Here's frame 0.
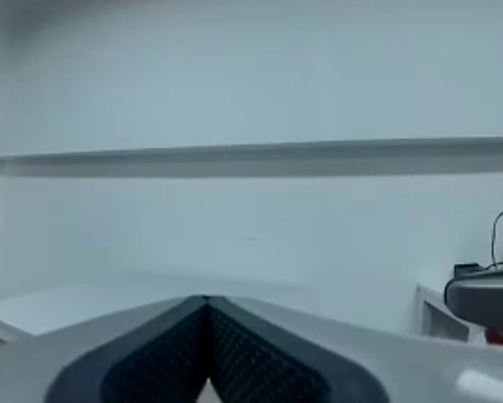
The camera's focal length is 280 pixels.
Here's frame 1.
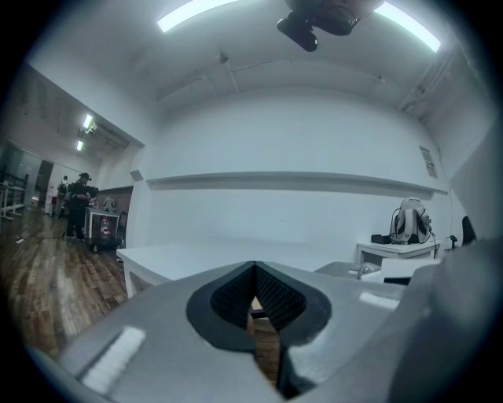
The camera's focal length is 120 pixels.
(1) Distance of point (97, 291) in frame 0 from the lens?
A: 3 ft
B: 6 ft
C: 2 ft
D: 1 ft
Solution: A
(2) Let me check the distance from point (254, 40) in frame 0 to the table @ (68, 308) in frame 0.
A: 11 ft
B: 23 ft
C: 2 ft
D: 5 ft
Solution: D
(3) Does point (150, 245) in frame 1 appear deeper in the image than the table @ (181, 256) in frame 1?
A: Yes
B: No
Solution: A
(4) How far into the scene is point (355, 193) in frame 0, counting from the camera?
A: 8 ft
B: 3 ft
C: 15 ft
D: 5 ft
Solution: D
